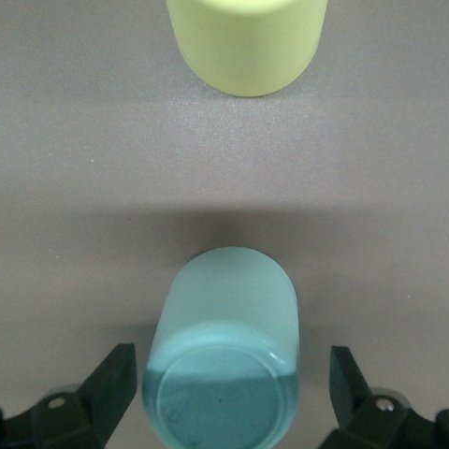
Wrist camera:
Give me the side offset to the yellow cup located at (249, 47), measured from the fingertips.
right 0.7 cm
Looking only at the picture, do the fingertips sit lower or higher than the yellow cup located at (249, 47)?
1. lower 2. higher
1. lower
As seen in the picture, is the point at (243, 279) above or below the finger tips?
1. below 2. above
2. above
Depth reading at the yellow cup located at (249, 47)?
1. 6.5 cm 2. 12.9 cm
2. 12.9 cm
